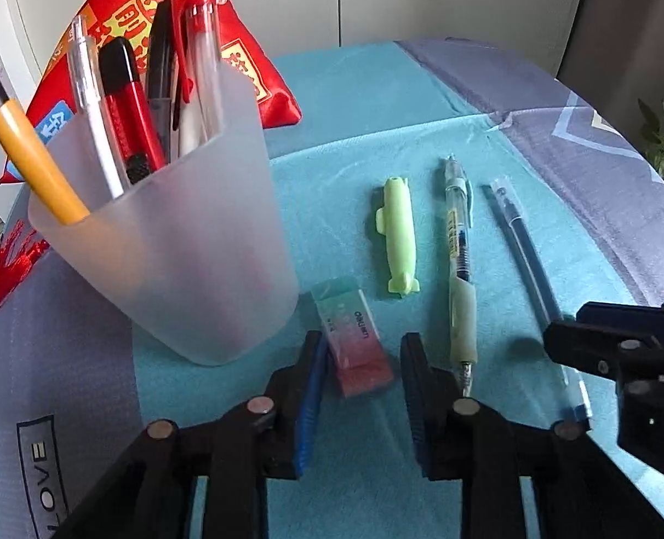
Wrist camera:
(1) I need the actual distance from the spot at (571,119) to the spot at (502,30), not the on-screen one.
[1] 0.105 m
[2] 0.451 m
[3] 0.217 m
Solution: 2
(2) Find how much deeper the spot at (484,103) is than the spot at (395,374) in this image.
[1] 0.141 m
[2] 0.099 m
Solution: 2
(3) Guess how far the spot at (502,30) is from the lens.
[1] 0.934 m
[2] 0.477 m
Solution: 2
